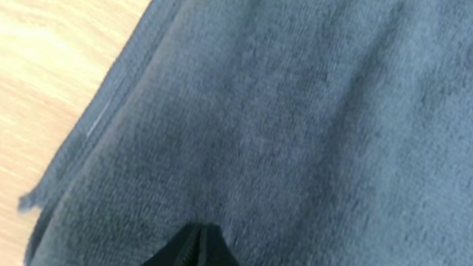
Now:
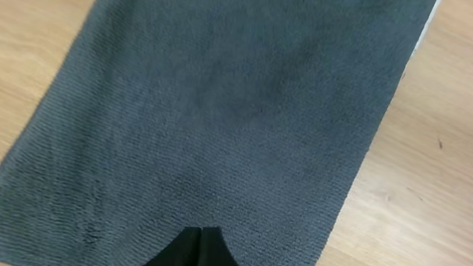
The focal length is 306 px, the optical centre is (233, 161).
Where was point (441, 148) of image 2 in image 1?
out of view
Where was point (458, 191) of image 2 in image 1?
out of view
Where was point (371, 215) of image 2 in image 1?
out of view
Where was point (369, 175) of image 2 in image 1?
out of view
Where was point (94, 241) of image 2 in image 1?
out of view
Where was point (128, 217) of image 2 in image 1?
out of view
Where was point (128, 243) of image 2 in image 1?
out of view
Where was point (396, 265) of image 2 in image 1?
out of view
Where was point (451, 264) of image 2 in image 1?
out of view
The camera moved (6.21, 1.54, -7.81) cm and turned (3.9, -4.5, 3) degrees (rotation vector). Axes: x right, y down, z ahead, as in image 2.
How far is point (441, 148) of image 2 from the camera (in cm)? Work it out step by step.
Match in image 1: out of view, so can't triangulate
Estimated depth ≈ 19.8 cm
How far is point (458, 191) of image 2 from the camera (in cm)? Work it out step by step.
Match in image 1: out of view, so can't triangulate
Estimated depth ≈ 19.4 cm
